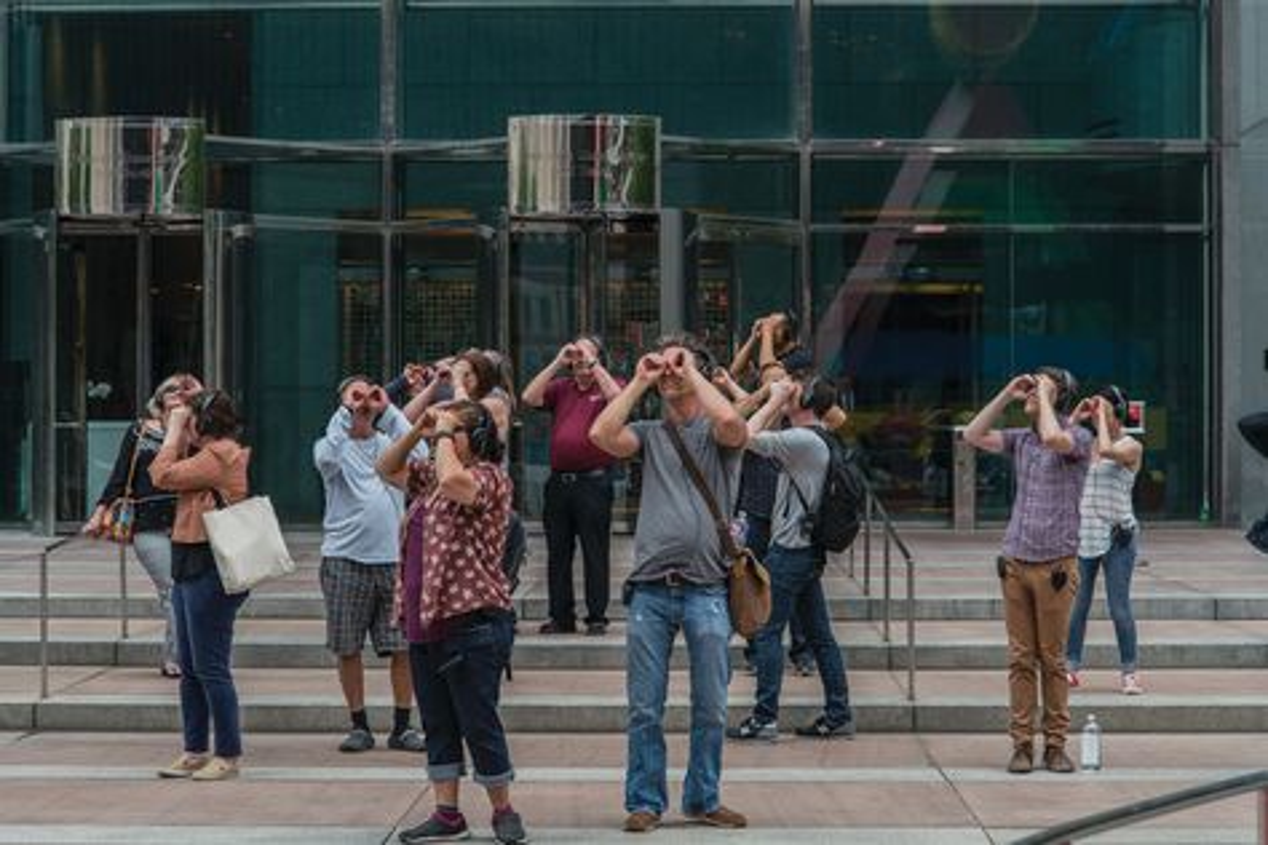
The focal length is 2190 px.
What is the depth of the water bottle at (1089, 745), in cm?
1075.8
